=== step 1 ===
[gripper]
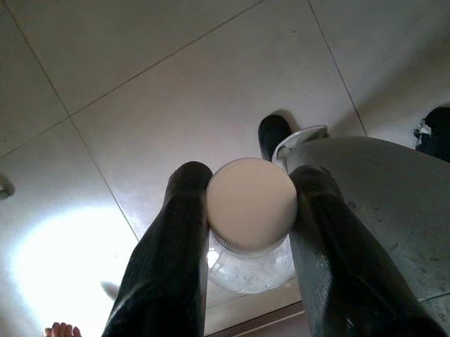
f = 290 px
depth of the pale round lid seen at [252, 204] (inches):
3.3
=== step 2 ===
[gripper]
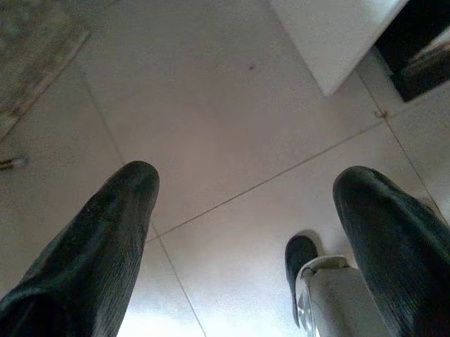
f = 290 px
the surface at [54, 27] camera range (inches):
30.4
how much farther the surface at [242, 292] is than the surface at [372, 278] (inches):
21.9
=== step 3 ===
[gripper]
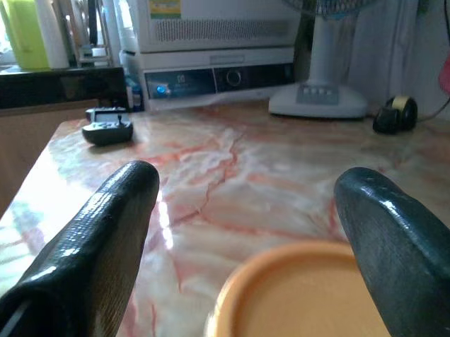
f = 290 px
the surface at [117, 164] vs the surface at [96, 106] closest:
surface at [117, 164]
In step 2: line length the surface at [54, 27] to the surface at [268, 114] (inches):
24.8
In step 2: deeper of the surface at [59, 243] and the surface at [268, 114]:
surface at [268, 114]
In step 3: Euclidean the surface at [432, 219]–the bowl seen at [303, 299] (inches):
4.8
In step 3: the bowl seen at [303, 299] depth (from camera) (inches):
6.7
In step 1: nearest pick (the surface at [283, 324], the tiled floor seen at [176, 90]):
tiled floor seen at [176, 90]
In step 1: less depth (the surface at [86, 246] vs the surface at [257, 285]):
surface at [257, 285]
